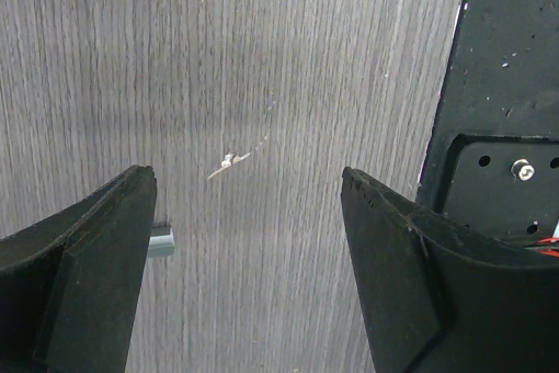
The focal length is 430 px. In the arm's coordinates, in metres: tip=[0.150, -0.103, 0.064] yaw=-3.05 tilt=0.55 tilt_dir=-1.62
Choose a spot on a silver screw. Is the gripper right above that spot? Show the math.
Silver screw: at (522, 170)
Where the gripper would land: (238, 125)
Gap right in the picture ≈ 0.150 m
Gap up in the picture ≈ -0.031 m
Picture right, in the arm's axes = (cos(yaw), sin(yaw)) = (cos(-3.05), sin(-3.05)) = (-0.996, -0.091)
Picture up, in the arm's axes = (-sin(yaw), cos(yaw)) = (0.091, -0.996)
Move = gap right · picture right + gap up · picture up = 0.150 · (-0.996, -0.091) + (-0.031) · (0.091, -0.996) = (-0.152, 0.017) m
Target = tip + move = (0.150, -0.103) + (-0.152, 0.017) = (-0.002, -0.086) m
Length of the move = √((-0.152)² + 0.017²) = 0.153 m
Lined up (within 0.02 m)? 0.153 ≥ 0.02, so no
